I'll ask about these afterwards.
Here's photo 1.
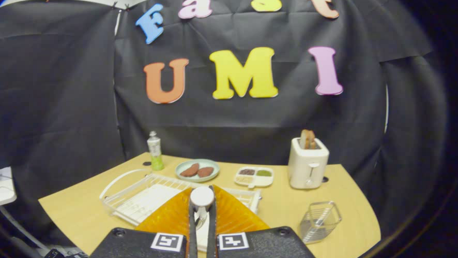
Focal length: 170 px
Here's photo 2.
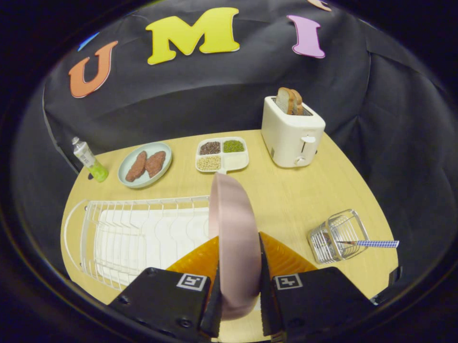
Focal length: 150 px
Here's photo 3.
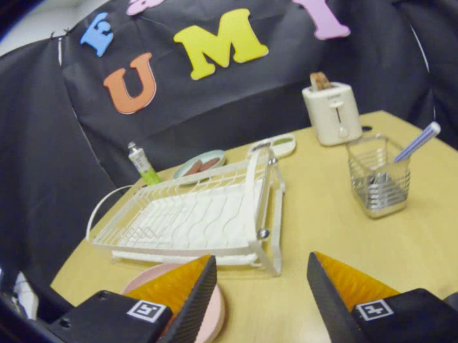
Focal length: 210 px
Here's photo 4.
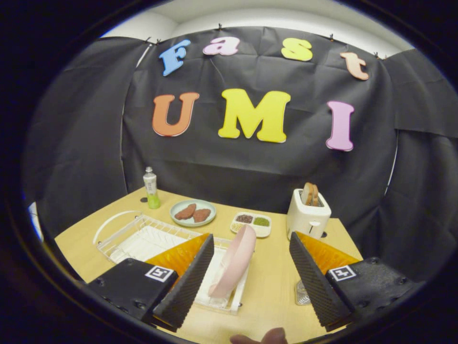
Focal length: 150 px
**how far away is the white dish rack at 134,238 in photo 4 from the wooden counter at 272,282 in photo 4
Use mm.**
About 466 millimetres.

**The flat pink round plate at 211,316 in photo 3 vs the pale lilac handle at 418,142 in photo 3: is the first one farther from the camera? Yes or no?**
yes

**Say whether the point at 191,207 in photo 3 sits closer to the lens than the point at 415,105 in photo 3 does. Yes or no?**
yes

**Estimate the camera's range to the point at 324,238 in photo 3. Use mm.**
Somewhere near 243 millimetres.

